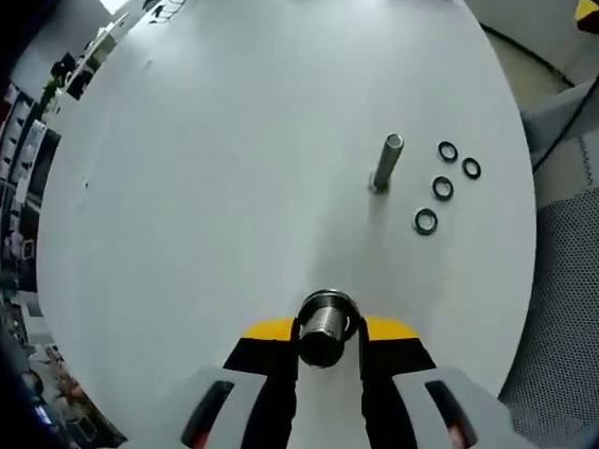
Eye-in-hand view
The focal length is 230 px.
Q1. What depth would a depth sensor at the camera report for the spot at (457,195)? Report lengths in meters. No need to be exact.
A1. 0.14 m.

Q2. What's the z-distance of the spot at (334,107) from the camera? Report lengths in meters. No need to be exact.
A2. 0.17 m.

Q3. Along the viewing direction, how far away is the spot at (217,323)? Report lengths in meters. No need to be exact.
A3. 0.16 m.

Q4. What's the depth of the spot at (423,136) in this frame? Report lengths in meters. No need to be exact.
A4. 0.15 m.

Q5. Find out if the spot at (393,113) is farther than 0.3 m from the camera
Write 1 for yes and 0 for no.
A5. 0

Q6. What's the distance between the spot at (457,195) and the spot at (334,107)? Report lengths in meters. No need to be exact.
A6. 0.12 m.

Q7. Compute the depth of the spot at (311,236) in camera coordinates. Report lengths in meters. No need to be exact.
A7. 0.16 m.

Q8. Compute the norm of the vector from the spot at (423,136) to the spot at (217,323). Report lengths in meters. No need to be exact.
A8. 0.23 m.

